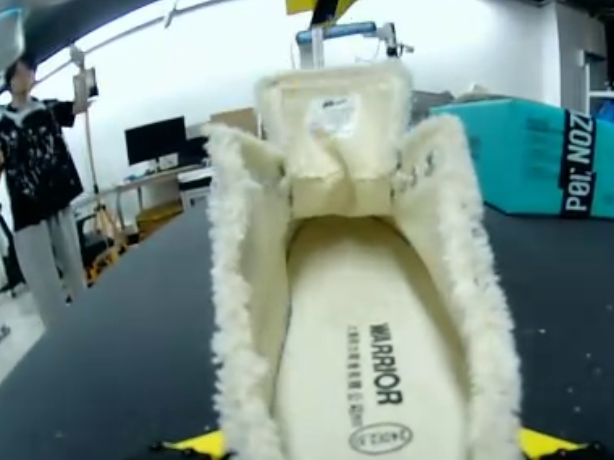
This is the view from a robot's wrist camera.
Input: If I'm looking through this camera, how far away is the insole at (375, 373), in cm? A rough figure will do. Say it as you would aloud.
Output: Ten centimetres
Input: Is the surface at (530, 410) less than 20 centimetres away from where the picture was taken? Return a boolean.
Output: True
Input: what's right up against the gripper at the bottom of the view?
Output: a cream fuzzy-edged shoe
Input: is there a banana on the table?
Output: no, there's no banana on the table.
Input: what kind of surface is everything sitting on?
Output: a dark tabletop
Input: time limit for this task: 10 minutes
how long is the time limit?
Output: 10 minutes
